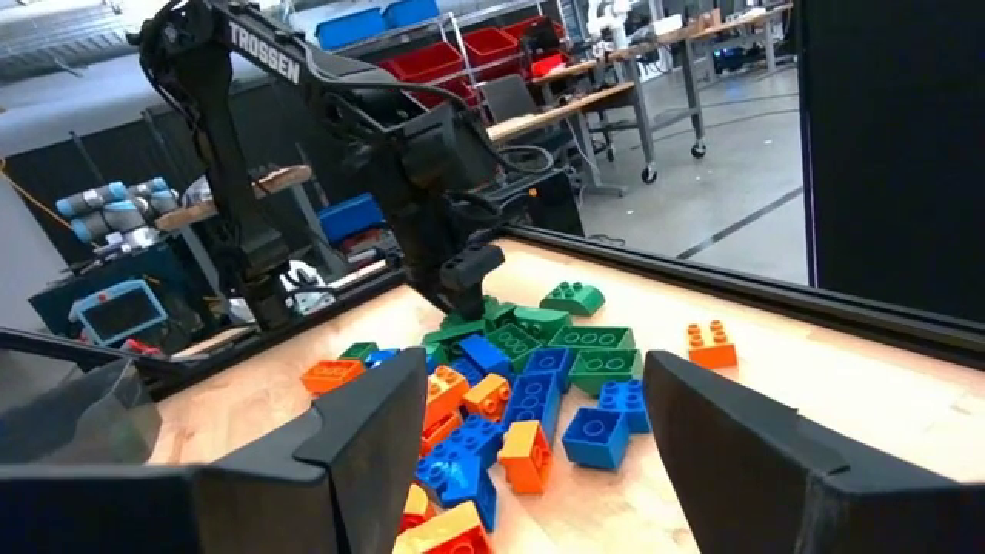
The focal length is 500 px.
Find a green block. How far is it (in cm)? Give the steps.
Pixel: (576, 297)
Edges: (551, 292), (602, 304)
Span in pixels = √((602 - 551)² + (304 - 292)²) = 52 px
True span ≈ 5.4 cm
Depth = focal length × true span / span in pixels = 500 × 5.4 / 52 = 51.9 cm
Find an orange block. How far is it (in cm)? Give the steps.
Pixel: (525, 454)
Edges: (524, 420), (524, 493)
Span in pixels = 493 - 420 = 73 px
True span ≈ 4.3 cm
Depth = focal length × true span / span in pixels = 500 × 4.3 / 73 = 29.5 cm
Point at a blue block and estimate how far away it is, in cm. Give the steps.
Pixel: (596, 436)
Edges: (566, 433), (627, 443)
Span in pixels = √((627 - 566)² + (443 - 433)²) = 62 px
True span ≈ 3.9 cm
Depth = focal length × true span / span in pixels = 500 × 3.9 / 62 = 31.5 cm
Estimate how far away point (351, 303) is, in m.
0.744
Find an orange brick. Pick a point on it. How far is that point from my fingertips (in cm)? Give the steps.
Where the fingertips would meet: at (543, 366), depth ≈ 10.9 cm
Orange brick: at (487, 397), depth ≈ 36.9 cm
Ahead = object depth - fingertip depth = 36.9 - 10.9 = 26.0 cm
Right of the fingertips ≈ -1.6 cm
Down from the fingertips ≈ 6.7 cm
Total distance = √(ahead² + right² + down²) = √(26.0² + (-1.6)² + 6.7²) = 26.9 cm
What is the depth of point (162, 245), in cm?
238.1
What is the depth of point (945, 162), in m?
1.099
